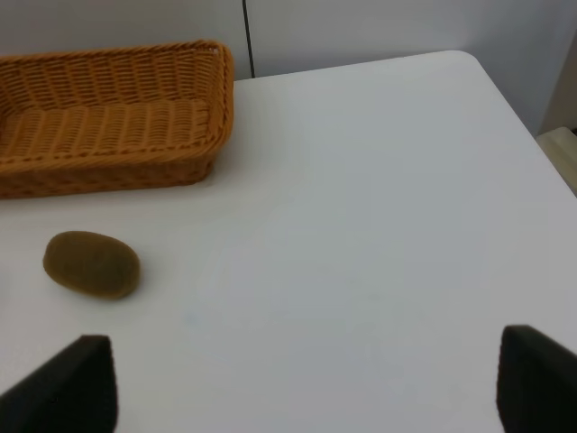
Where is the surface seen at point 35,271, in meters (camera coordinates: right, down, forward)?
(-0.222, 0.045, 0.485)

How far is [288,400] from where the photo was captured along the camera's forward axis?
0.385 metres

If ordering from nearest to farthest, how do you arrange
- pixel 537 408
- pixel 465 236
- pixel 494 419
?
1. pixel 537 408
2. pixel 494 419
3. pixel 465 236

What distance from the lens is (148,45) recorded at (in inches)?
23.87

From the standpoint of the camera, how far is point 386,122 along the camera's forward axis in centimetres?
60.0

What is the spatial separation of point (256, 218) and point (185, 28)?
0.927 feet

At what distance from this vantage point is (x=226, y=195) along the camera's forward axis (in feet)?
1.760

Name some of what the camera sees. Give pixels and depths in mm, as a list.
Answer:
- kiwi [91,263]: 430 mm

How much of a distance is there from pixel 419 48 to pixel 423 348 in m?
0.432

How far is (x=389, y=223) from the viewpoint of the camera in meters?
0.495

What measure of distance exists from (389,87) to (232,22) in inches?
7.99

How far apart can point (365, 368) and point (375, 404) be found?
28 mm

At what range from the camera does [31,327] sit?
444 mm

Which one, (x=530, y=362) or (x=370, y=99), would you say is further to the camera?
(x=370, y=99)

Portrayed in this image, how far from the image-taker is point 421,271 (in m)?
0.454

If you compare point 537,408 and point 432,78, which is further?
point 432,78

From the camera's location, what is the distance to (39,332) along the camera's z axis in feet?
1.443

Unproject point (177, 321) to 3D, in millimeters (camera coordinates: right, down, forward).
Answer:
(-88, 81, 438)
